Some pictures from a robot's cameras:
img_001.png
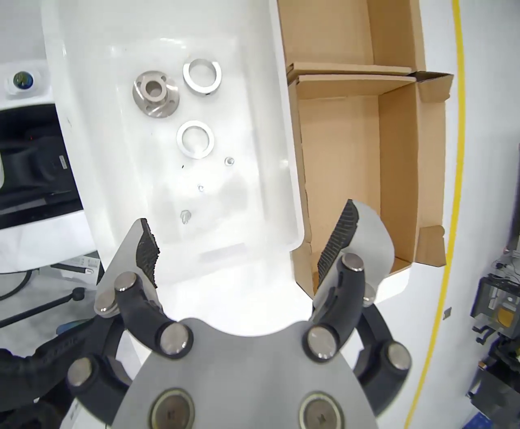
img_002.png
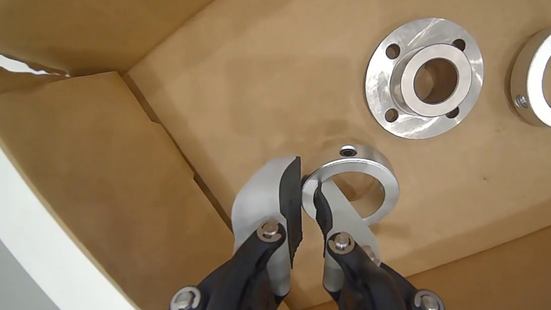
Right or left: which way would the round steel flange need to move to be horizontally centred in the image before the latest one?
right
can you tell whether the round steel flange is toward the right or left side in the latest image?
right
